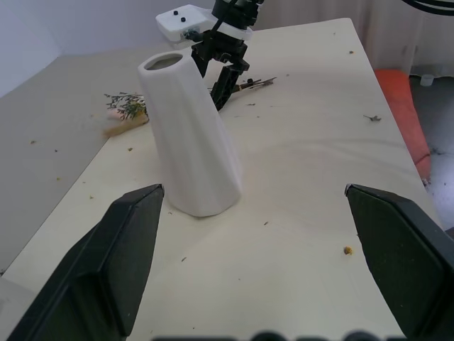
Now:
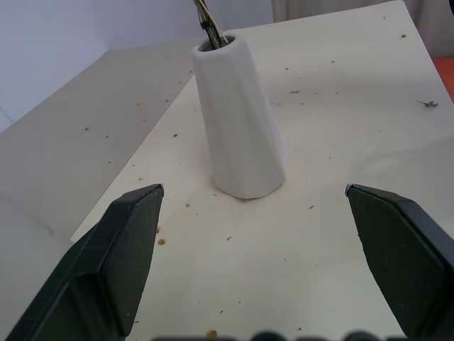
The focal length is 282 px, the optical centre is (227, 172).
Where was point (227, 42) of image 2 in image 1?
[174, 60]
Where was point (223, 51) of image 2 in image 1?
[168, 70]
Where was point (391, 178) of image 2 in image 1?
[341, 192]
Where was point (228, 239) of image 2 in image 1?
[183, 259]
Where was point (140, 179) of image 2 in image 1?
[91, 197]
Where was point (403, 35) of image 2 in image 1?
[351, 52]
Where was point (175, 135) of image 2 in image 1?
[130, 149]
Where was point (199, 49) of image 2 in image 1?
[145, 67]
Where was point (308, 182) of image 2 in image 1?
[263, 197]
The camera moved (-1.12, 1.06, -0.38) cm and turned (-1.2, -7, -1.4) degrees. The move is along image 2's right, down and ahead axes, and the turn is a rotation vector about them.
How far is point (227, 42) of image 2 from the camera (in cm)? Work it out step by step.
In image 1: (174, 60)
Lens distortion: small
Corrected for the turn = (174, 60) rotated by (1.2, 7, 1.4) degrees = (212, 54)
Parallax in x = 212 - 227 = -15 px
Pixels from centre = 212 - 227 = -15 px
Depth = (focal length * move right - pixels from centre * move ahead) / parallax = (282 * (-1.12) - (-15) * (-0.38)) / (-15) = (-315.84 - 5.7) / (-15) = -321.54 / (-15) = 21.4 cm
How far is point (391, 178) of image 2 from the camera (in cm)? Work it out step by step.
In image 1: (341, 192)
Lens distortion: small
Corrected for the turn = (341, 192) rotated by (1.2, 7, 1.4) degrees = (383, 190)
Parallax in y = 190 - 178 = 12 px
Pixels from centre = 190 - 172 = 18 px
Depth = (focal length * move down - pixels from centre * move ahead) / parallax = (282 * 1.06 - 18 * (-0.38)) / 12 = (298.92 - (-6.84)) / 12 = 305.76 / 12 = 25.5 cm
